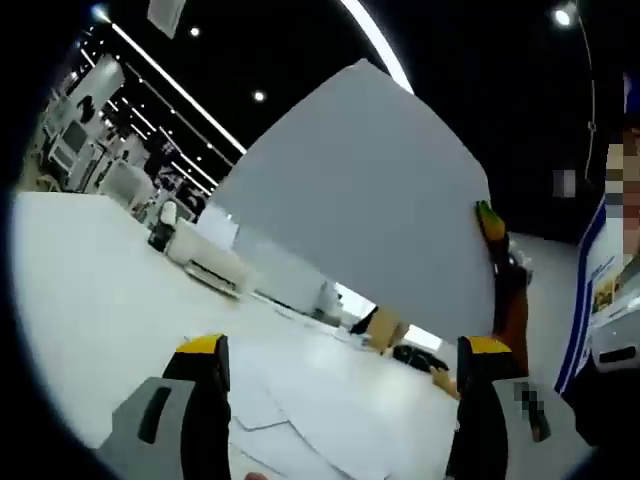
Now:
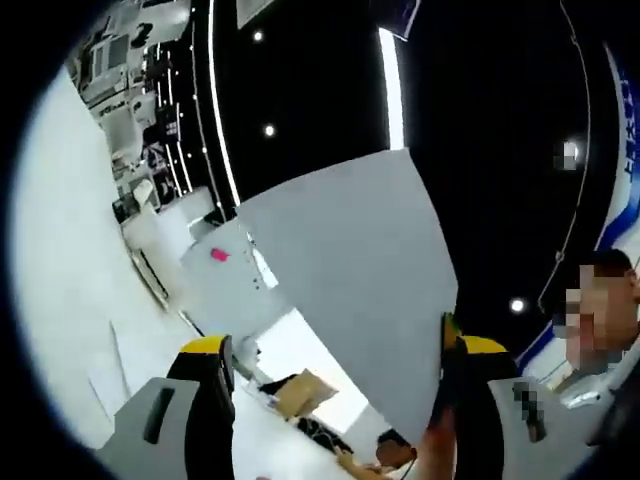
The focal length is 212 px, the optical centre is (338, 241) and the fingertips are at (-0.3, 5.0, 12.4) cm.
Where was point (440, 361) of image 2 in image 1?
[488, 252]
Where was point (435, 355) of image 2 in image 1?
[478, 248]
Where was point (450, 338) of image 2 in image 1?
[491, 228]
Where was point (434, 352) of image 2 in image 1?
[476, 246]
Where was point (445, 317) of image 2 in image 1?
[479, 208]
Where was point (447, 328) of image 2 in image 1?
[485, 219]
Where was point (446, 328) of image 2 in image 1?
[484, 219]
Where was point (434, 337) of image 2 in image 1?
[472, 231]
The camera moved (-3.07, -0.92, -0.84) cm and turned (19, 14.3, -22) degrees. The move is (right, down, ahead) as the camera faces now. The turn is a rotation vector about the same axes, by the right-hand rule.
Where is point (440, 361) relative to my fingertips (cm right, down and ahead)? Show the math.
In image 1: (488, 252)
Lens distortion: too large to triangulate
Depth by eye ≈ 20.3 cm
Right of the camera ≈ 12.3 cm
Down from the camera ≈ 14.5 cm
Offset = (right, down, depth) - fingertips = (12.3, 14.5, 20.3) - (-0.3, 5.0, 12.4) = (12.6, 9.5, 7.9) cm
Is that point where the fingertips would close? no
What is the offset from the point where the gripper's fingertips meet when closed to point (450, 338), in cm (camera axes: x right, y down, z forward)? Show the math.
In image 1: (491, 228)
Lens distortion: too large to triangulate
Depth by eye ≈ 20.6 cm
Right of the camera ≈ 13.3 cm
Down from the camera ≈ 11.6 cm
Offset = (right, down, depth) - fingertips = (13.3, 11.6, 20.6) - (-0.3, 5.0, 12.4) = (13.6, 6.6, 8.2) cm
Is that point where the fingertips would close? no
